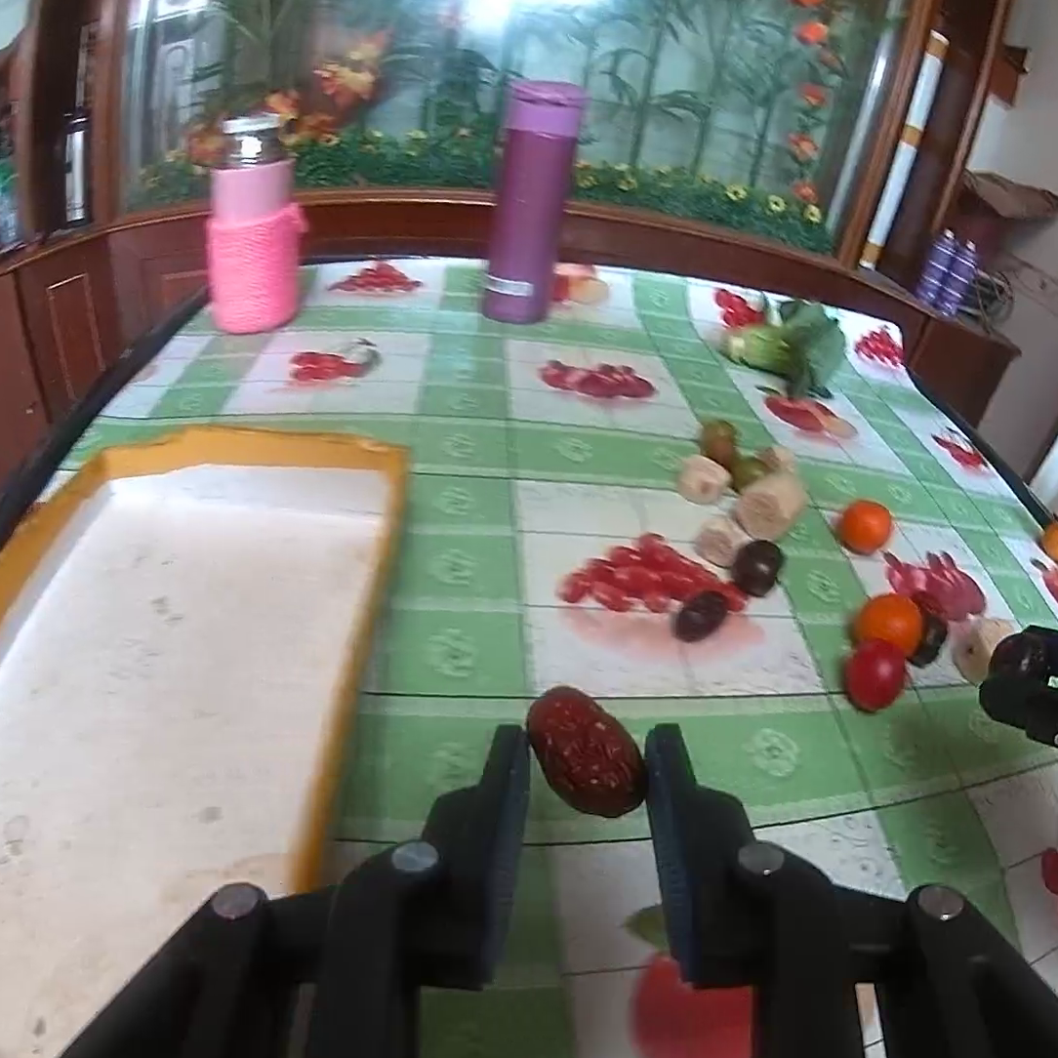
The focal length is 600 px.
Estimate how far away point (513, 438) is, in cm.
35.0
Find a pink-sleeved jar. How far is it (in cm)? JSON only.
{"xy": [252, 222], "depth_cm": 34.4}
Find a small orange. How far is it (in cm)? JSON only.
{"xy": [1055, 540], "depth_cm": 39.6}
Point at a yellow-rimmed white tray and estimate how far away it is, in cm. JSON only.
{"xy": [104, 638], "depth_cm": 19.6}
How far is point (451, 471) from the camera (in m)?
0.317
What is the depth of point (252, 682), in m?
0.203
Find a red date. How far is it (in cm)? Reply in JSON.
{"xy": [590, 765], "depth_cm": 11.5}
